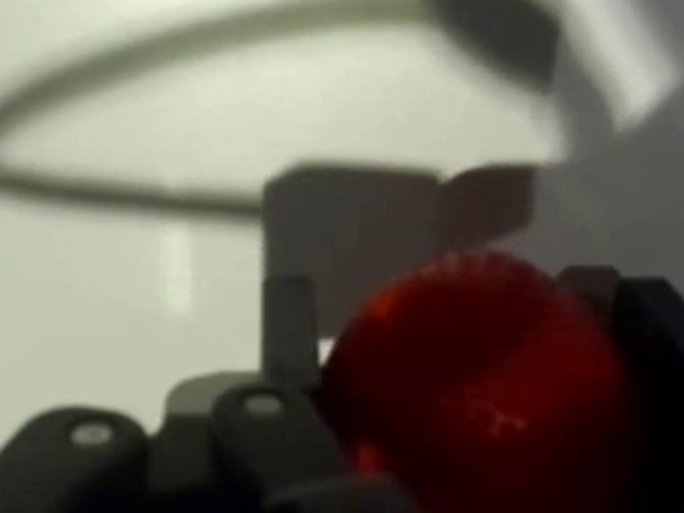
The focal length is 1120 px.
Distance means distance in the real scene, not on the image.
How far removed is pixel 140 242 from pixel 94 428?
0.08 metres

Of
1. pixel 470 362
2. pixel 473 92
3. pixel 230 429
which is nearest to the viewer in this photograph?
pixel 230 429

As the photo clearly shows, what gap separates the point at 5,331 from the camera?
20.1cm

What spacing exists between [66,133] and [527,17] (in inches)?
3.04

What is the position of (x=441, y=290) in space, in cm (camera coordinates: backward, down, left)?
(-15.4, 0.4, -1.3)

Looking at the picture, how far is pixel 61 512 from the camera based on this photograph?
4.11 inches

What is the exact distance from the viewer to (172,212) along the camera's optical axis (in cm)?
18.8

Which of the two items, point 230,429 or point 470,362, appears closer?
point 230,429

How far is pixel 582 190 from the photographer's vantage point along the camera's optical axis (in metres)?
0.18

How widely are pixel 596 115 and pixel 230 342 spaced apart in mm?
72

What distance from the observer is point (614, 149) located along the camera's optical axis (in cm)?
17.5

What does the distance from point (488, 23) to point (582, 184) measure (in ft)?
0.10

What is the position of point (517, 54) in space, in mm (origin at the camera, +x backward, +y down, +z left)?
(-171, -31, -27)

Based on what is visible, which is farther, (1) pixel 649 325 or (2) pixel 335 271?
(2) pixel 335 271

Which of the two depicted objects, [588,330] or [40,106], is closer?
[588,330]

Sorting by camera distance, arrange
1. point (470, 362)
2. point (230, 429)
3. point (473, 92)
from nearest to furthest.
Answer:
point (230, 429) < point (470, 362) < point (473, 92)

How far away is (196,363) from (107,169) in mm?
38

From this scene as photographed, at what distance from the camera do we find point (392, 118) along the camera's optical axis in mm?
178

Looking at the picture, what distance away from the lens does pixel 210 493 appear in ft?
0.39

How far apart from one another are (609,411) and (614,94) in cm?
5.0

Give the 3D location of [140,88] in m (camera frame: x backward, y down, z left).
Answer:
(-0.180, -0.028, 0.033)

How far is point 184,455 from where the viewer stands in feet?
0.41

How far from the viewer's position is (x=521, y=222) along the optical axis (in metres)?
0.18
